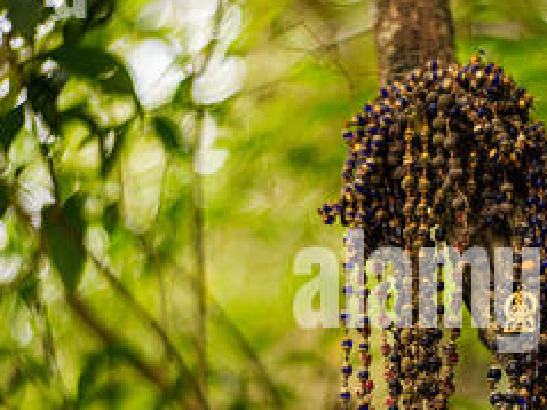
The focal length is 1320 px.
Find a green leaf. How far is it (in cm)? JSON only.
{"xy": [65, 239], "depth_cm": 109.0}
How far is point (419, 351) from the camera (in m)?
0.951
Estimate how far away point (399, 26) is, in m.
1.097
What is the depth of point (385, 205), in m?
0.974
